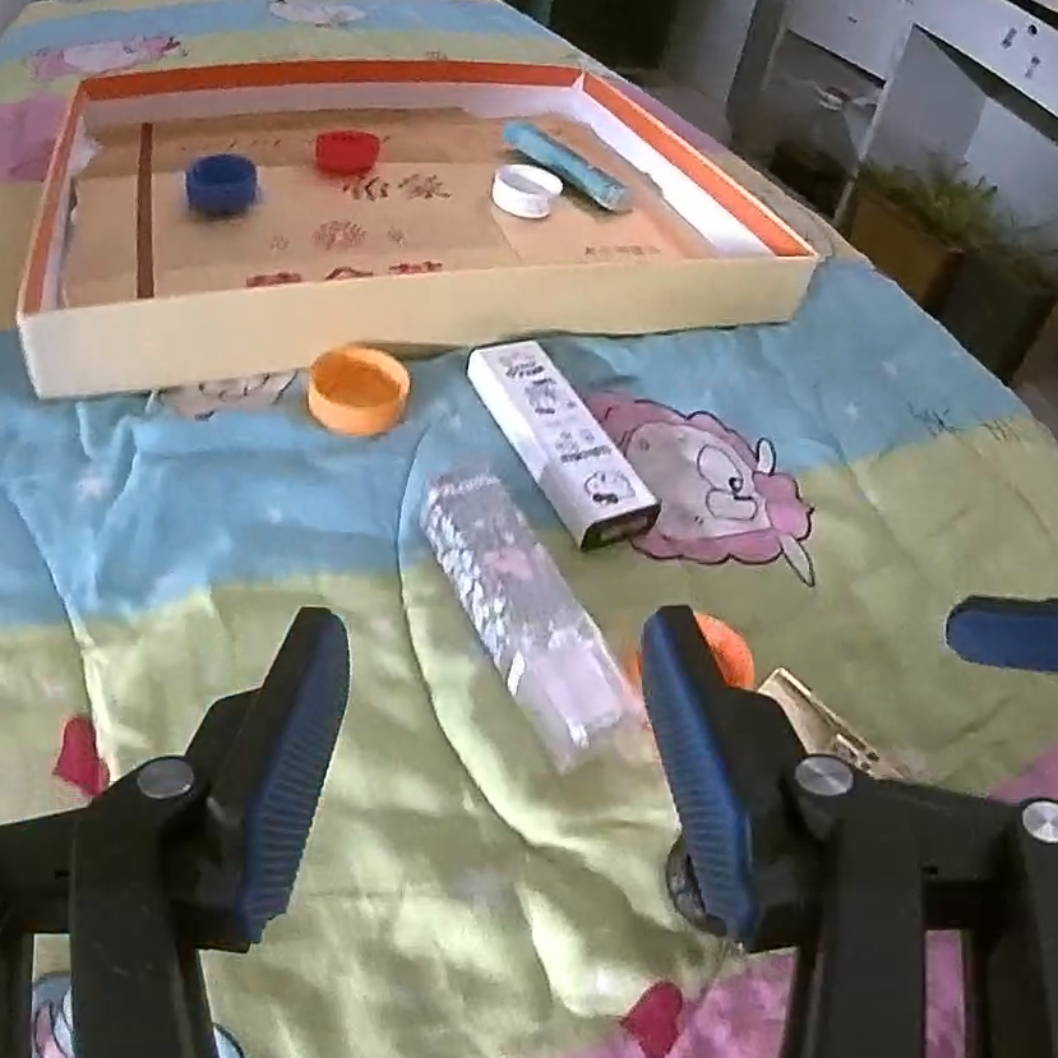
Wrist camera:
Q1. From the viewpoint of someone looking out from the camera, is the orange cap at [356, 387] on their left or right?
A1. left

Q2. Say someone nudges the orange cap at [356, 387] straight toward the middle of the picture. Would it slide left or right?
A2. right

